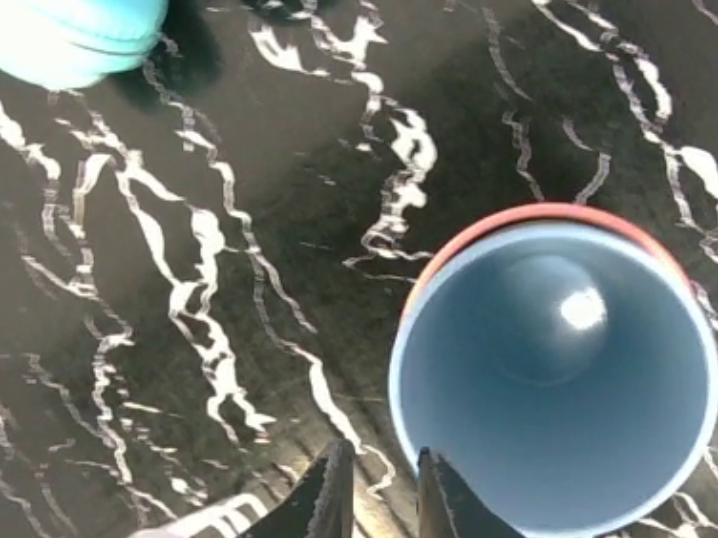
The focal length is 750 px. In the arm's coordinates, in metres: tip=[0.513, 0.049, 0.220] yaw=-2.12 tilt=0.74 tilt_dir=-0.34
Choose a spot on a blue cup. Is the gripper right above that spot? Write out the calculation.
Blue cup: at (556, 367)
Where the gripper would land: (469, 348)
Error right in the picture ≈ 0.038 m
Error up in the picture ≈ -0.001 m
Picture right, in the arm's axes = (cos(yaw), sin(yaw)) = (cos(-2.12), sin(-2.12)) = (-0.522, -0.853)
Picture up, in the arm's axes = (-sin(yaw), cos(yaw)) = (0.853, -0.522)
Move = error right · picture right + error up · picture up = 0.038 · (-0.522, -0.853) + (-0.001) · (0.853, -0.522) = (-0.021, -0.032) m
New position = tip + move = (0.513, 0.049) + (-0.021, -0.032) = (0.492, 0.017) m
Distance to move = √((-0.021)² + (-0.032)²) = 0.038 m
Lined up (within 0.02 m)? 0.038 ≥ 0.02, so no
